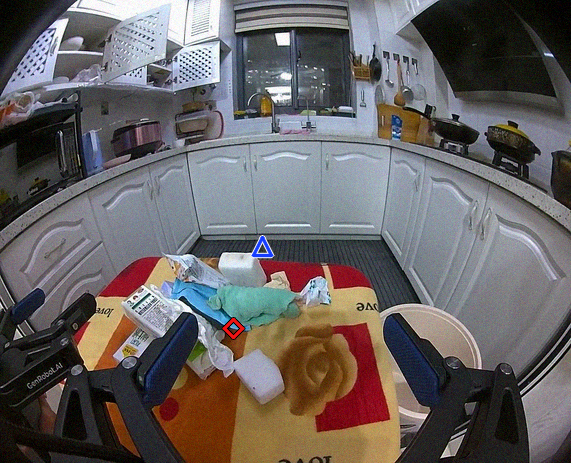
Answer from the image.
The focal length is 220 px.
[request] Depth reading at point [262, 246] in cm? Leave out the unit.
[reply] 154.9
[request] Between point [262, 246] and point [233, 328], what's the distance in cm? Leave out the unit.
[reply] 126.8
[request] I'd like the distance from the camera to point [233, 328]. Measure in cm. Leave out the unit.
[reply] 29.4
